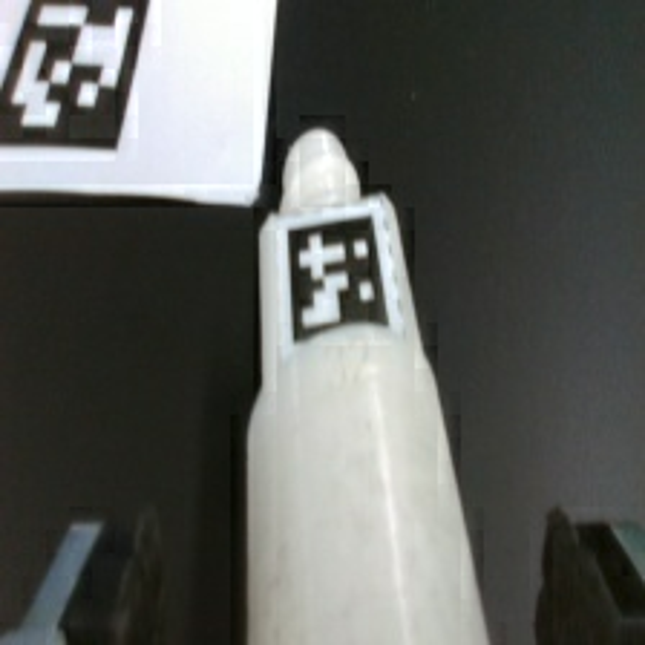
**Question:** Please tell me the depth of pixel (508, 174) as seen from the camera. (Unit: m) No need to be exact. Answer in JSON.
**Answer:** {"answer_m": 0.15}

**Question:** Tell me how far into the scene pixel (35, 298) sits, measured from the camera. (Unit: m) No need to be exact. Answer in JSON.
**Answer:** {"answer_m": 0.14}

**Question:** How far away does pixel (182, 335) sit from the point where this was shot, in m? No need to be exact. Answer in JSON.
**Answer:** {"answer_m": 0.13}

**Question:** Depth reading at pixel (490, 516), in m? No need to be exact. Answer in JSON.
**Answer:** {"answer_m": 0.12}

**Question:** is pixel (125, 332) nearer to camera compared to pixel (629, 82)
Answer in JSON.
**Answer:** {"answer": true}

